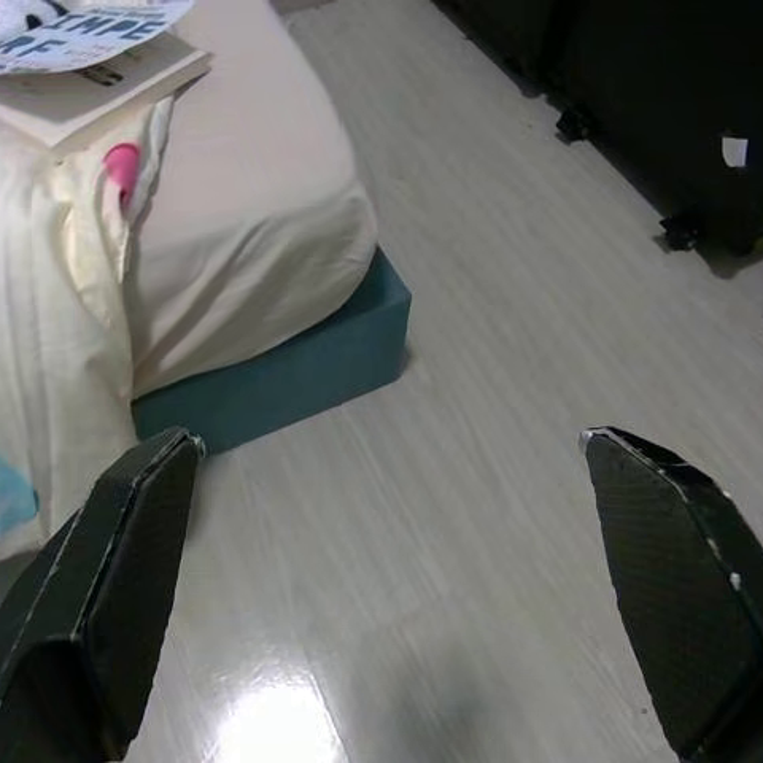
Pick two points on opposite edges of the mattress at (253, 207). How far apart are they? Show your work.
Actual size ≈ 19.5 cm
Edge pixels: (156, 188), (376, 233)
Size in pixels = √((376 − 156)² + (233 − 188)²) = 225 px
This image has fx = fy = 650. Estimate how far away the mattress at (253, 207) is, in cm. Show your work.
Depth = focal length × actual size ÷ size in pixels = 650 × 19.5 ÷ 225 = 56.3 cm
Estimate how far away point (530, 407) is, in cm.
87.5
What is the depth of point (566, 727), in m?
0.683
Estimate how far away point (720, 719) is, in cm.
7.2
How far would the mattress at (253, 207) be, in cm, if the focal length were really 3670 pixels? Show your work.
Depth = focal length × actual size ÷ size in pixels = 3670 × 19.5 ÷ 225 = 318.1 cm
